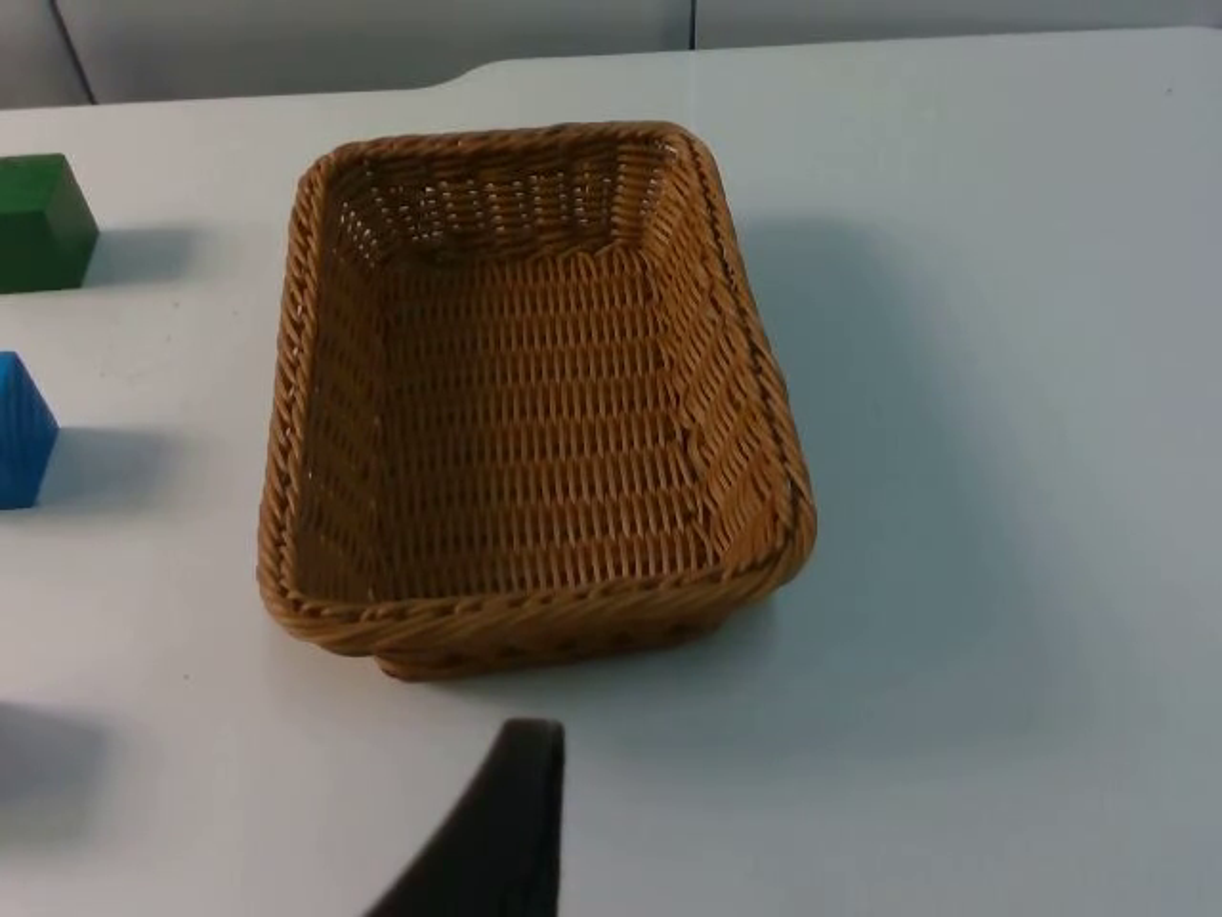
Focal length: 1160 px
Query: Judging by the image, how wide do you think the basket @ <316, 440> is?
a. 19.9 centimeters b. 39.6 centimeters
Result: a.
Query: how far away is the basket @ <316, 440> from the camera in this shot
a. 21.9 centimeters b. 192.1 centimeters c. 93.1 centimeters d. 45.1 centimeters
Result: d.
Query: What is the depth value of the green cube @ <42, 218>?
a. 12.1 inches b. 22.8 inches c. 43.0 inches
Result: b.
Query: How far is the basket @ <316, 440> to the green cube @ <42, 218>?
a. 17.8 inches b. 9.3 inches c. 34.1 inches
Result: b.
